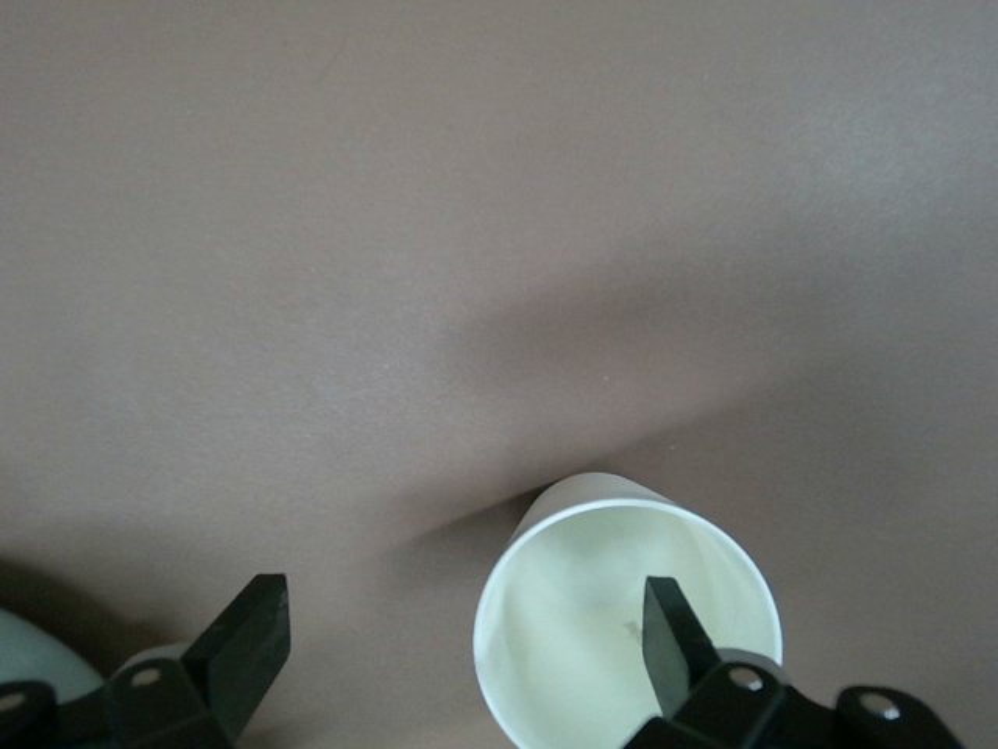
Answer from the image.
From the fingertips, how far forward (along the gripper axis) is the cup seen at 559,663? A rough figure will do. 1 inch
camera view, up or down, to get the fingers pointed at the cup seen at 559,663 Down
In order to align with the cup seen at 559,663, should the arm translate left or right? Right
